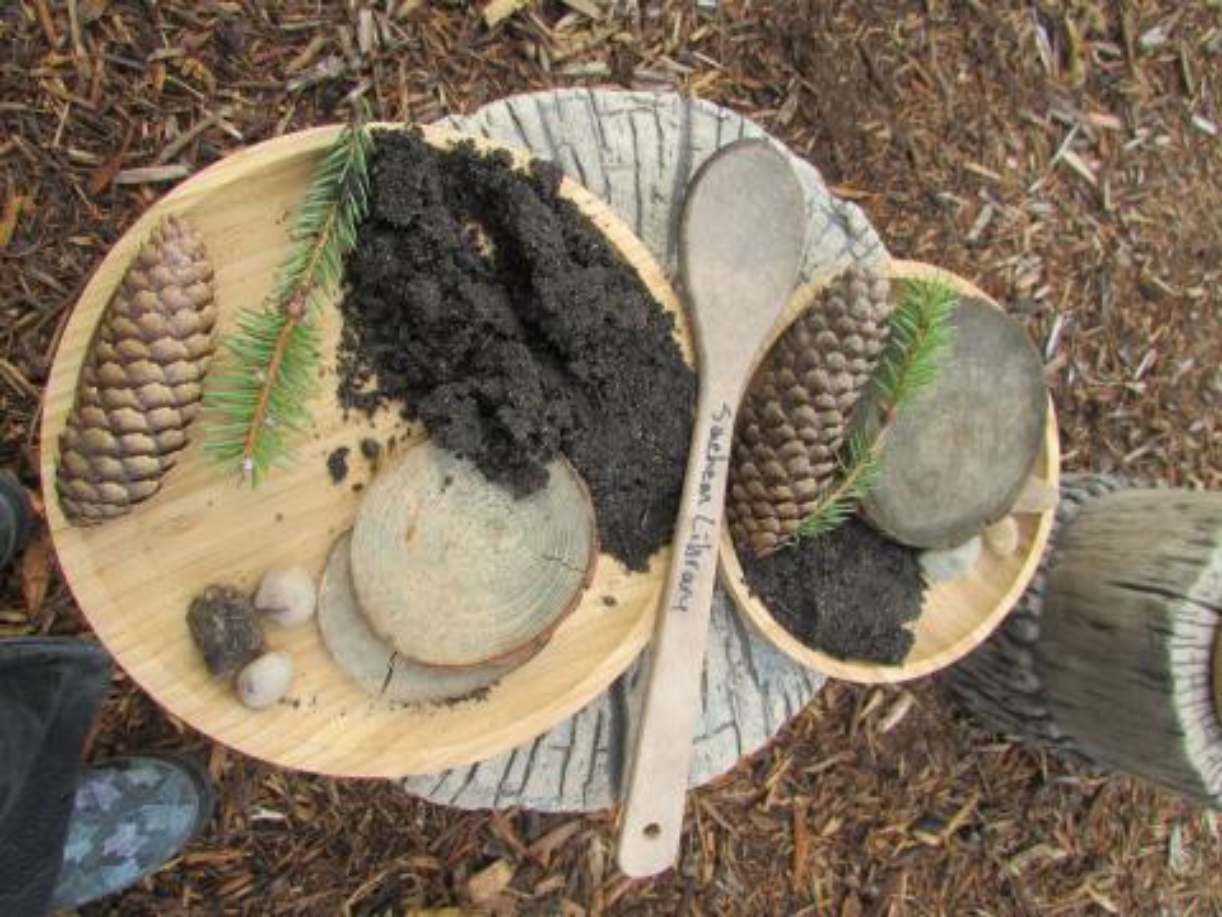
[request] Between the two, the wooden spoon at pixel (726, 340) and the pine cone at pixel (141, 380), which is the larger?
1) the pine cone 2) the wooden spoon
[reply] 2
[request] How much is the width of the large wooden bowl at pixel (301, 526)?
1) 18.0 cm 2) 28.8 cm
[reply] 2
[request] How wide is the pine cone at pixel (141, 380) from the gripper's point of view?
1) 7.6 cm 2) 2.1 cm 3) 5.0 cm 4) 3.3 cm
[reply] 3
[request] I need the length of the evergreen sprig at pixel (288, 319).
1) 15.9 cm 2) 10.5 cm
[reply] 1
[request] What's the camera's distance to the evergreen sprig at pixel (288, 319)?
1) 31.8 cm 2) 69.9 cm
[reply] 2
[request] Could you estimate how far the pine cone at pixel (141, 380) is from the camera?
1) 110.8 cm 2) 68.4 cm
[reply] 2
